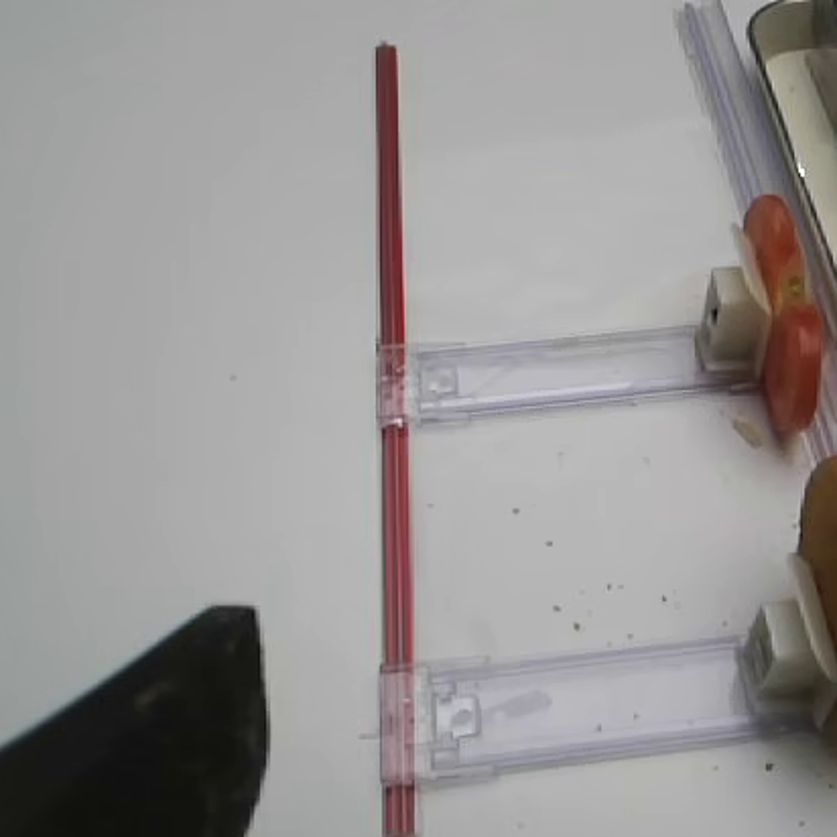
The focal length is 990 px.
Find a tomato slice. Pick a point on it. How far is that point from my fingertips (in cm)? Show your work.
Where the fingertips would meet: pixel (563, 670), depth: about 12.1 cm
Tomato slice: pixel (793, 356), depth: about 35.0 cm
Forward = object depth - fingertip depth = 35.0 - 12.1 = 22.9 cm
Right of the fingertips: about 8.3 cm
Down from the fingertips: about -5.8 cm
Total distance = sqrt(forward^2 + right^2 + down^2) = sqrt(22.9^2 + 8.3^2 + (-5.8)^2) = 25.0 cm
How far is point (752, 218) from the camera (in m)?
0.381
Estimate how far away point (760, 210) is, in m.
0.377
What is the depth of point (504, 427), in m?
0.394
